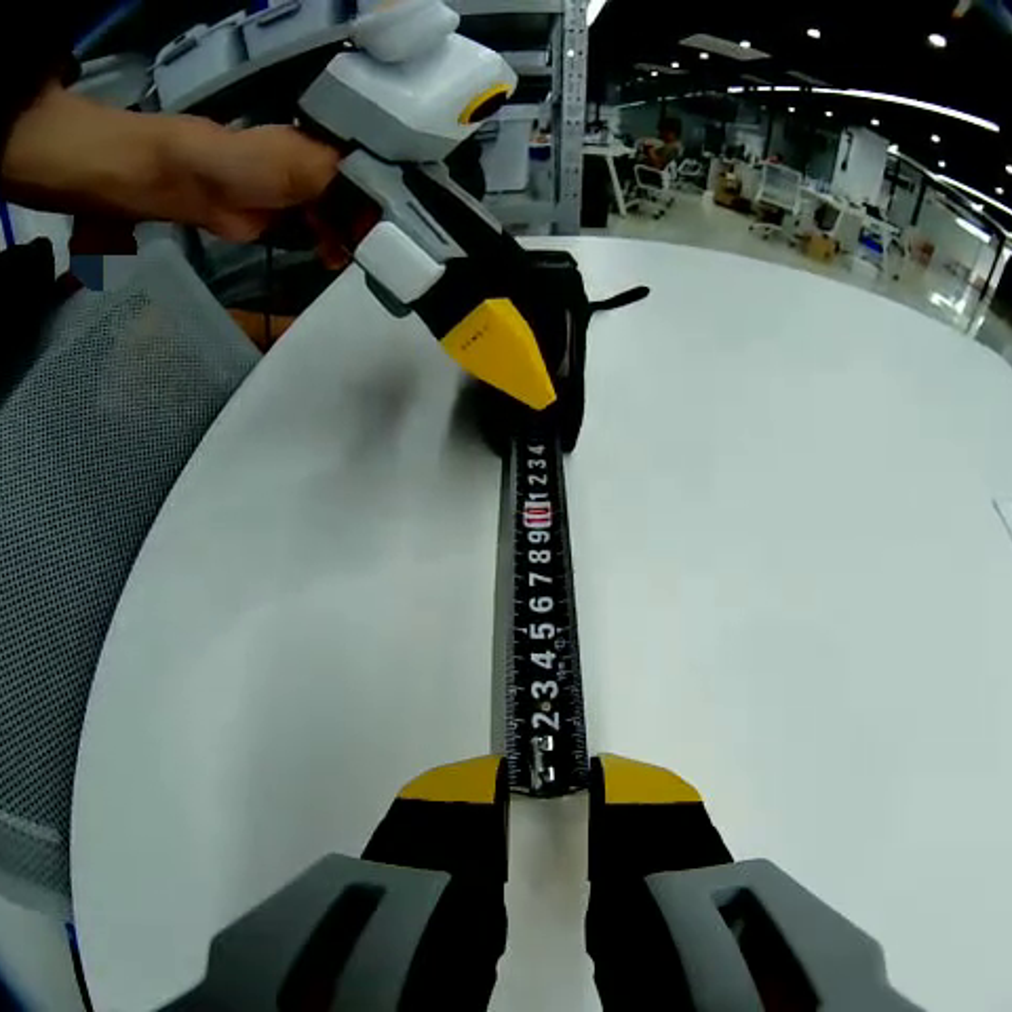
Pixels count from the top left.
Give me the width of the tape measure, please. Tell me briefly.
Probably around 2.2 centimeters.

How far does the camera sit from the tape measure? Tell me briefly.
12.4 centimeters from the camera.

